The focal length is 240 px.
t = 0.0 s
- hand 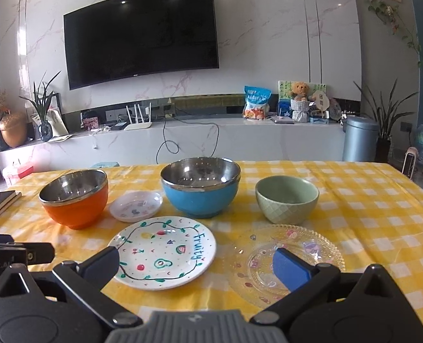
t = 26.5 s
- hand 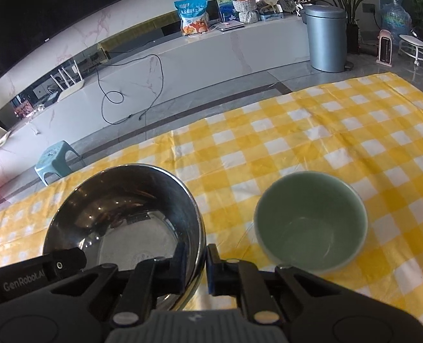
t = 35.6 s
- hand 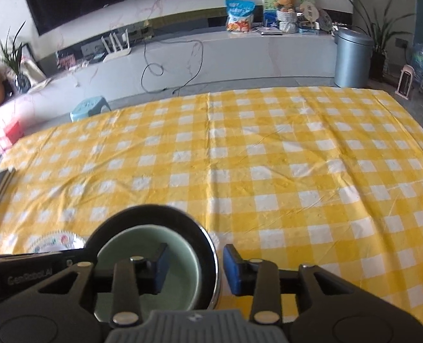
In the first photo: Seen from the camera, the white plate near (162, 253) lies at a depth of 0.3 meters.
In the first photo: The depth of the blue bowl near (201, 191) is 0.3 meters.
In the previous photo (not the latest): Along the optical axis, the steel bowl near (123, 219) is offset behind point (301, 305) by 0.1 meters.
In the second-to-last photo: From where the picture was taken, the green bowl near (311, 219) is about 0.2 meters away.
